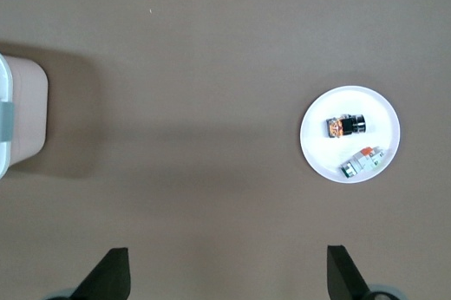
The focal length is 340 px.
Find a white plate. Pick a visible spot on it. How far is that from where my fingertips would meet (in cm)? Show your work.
Where the fingertips would meet: at (227, 252), depth ≈ 16.4 cm
White plate: at (326, 153), depth ≈ 64.8 cm
Forward = object depth - fingertip depth = 64.8 - 16.4 = 48.4 cm
Right of the fingertips ≈ 15.8 cm
Down from the fingertips ≈ -1.6 cm
Total distance = √(forward² + right² + down²) = √(48.4² + 15.8² + (-1.6)²) = 50.9 cm
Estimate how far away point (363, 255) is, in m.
0.678
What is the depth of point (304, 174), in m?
0.663
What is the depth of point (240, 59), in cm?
64.0
